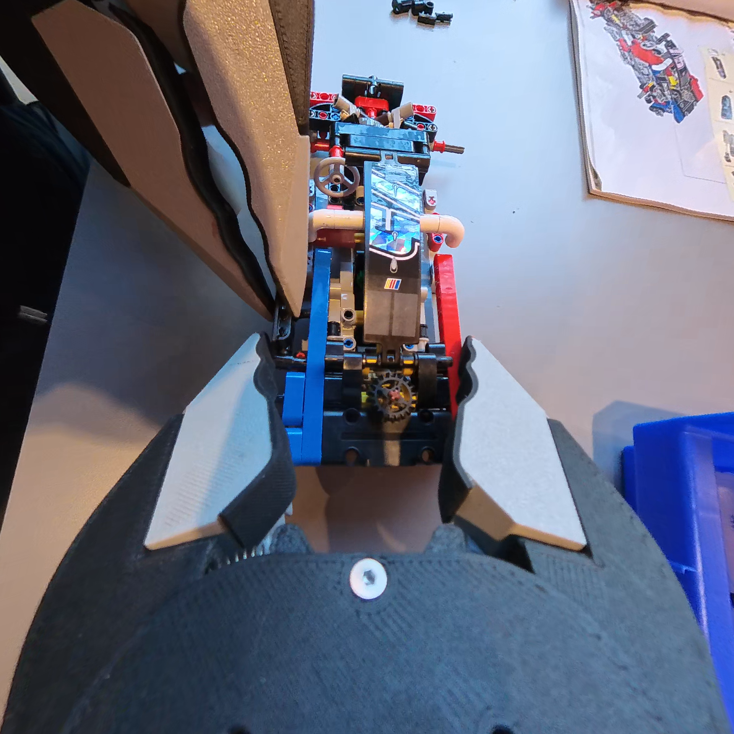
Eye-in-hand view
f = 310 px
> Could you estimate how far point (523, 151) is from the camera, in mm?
246 millimeters.
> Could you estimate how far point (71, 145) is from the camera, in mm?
279 millimeters.
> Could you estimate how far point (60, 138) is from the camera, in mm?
272 millimeters.
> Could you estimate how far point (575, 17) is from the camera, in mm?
291 millimeters.
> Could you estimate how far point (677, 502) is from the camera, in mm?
137 millimeters.
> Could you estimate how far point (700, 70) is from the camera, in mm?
289 millimeters.
